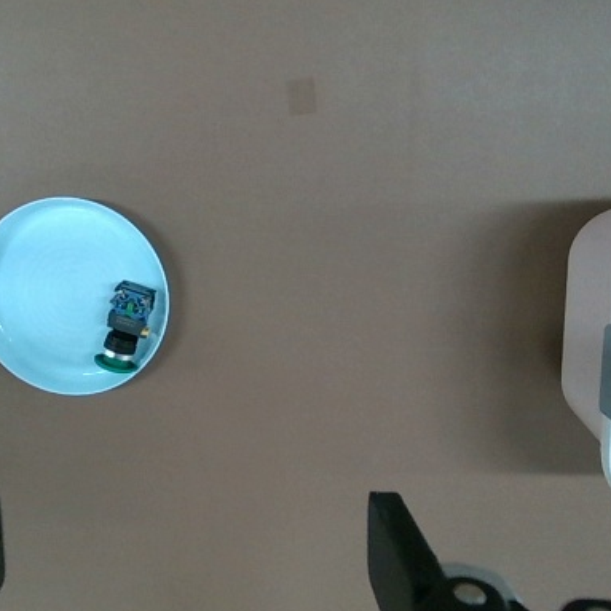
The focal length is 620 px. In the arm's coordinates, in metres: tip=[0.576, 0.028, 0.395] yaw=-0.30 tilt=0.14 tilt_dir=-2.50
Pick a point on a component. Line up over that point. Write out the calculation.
Component: at (128, 321)
Spot straight below the gripper: (253, 250)
Offset right in the image ≈ -0.110 m
Offset up in the image ≈ -0.057 m
Image right, in the arm's axes = (cos(yaw), sin(yaw)) = (cos(-0.30), sin(-0.30)) = (0.955, -0.296)
Image up, in the arm's axes = (-sin(yaw), cos(yaw)) = (0.296, 0.955)
Move = offset right × image right + offset up × image up = -0.110 × (0.955, -0.296) + (-0.057) × (0.296, 0.955) = (-0.122, -0.022) m
Target = tip + move = (0.576, 0.028) + (-0.122, -0.022) = (0.454, 0.006) m
Length of the move = √((-0.122)² + (-0.022)²) = 0.124 m
Lined up before moving (within 0.02 m)? 0.124 ≥ 0.02, so no
